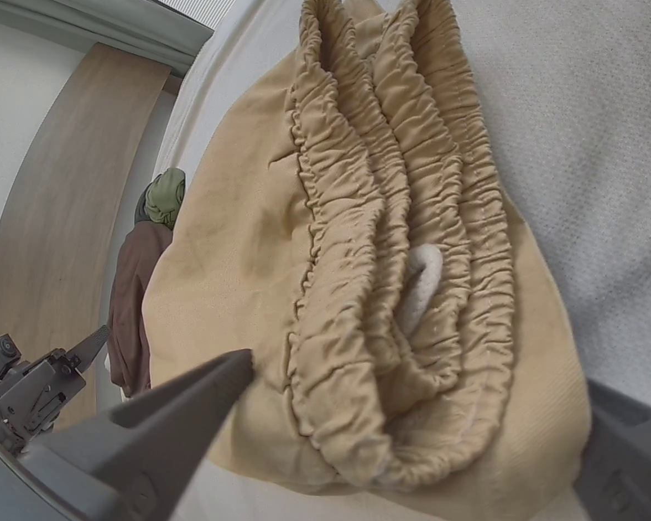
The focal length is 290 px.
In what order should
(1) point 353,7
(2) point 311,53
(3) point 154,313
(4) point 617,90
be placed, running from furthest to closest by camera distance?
(3) point 154,313 > (1) point 353,7 > (2) point 311,53 > (4) point 617,90

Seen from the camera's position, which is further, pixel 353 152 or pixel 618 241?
pixel 353 152

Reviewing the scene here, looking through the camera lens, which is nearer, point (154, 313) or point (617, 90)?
point (617, 90)

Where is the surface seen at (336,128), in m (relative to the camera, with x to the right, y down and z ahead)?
(0.003, -0.042, 0.086)

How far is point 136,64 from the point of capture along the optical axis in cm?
99.4

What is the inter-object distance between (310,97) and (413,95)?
0.034 metres

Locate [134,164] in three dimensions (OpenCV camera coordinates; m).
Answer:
(-0.740, -0.331, 0.973)

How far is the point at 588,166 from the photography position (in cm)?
5.3

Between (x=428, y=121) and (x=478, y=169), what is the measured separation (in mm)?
22

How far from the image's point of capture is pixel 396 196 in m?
0.081

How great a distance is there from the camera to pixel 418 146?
8.0cm

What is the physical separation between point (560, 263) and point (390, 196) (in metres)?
0.051

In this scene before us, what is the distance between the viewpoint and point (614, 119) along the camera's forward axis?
4.6 centimetres

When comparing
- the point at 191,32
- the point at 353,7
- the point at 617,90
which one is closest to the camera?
the point at 617,90

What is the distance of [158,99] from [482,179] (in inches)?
57.05

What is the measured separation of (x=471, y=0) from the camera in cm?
8.2

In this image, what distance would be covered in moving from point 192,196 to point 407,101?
0.134 m

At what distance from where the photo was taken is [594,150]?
51mm

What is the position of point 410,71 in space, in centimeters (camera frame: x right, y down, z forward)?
(2.5, -5.9, 7.5)

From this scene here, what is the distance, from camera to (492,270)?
71 millimetres

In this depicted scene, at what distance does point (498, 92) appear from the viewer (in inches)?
2.93

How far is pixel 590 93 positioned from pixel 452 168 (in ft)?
0.159

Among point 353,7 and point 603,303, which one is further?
point 353,7
